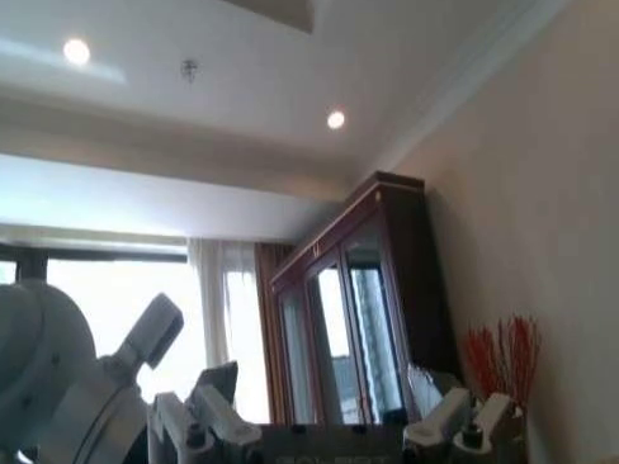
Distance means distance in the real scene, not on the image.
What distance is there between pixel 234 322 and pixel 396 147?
1.890m

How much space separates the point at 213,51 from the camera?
225.3cm

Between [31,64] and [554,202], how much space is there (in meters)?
2.737

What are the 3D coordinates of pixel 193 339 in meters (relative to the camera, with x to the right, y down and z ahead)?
(-1.036, 0.718, 3.629)

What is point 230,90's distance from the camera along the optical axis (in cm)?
251.9

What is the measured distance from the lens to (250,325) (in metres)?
3.889

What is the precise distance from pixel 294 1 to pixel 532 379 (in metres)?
1.910

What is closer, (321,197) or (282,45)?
(282,45)

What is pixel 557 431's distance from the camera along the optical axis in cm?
201.5

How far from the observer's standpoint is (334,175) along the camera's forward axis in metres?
3.510

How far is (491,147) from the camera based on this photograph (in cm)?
240.1

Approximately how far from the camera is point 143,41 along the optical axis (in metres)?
2.125

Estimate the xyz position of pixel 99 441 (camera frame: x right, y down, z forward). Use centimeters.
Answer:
(-14.7, 11.0, 28.0)

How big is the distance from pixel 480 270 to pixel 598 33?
3.435 feet

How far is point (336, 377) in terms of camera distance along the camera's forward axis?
290.6cm

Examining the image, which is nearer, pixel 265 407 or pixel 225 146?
pixel 225 146

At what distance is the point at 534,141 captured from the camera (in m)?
2.183

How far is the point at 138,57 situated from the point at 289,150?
4.103 feet

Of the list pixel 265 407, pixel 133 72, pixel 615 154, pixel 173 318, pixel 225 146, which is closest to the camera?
pixel 173 318

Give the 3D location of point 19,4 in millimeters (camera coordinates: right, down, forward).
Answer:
(-1319, -777, 1837)

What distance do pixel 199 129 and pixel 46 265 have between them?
1.689 metres

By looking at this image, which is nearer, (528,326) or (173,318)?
(173,318)

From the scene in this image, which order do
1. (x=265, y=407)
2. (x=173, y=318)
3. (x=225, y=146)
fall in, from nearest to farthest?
(x=173, y=318), (x=225, y=146), (x=265, y=407)
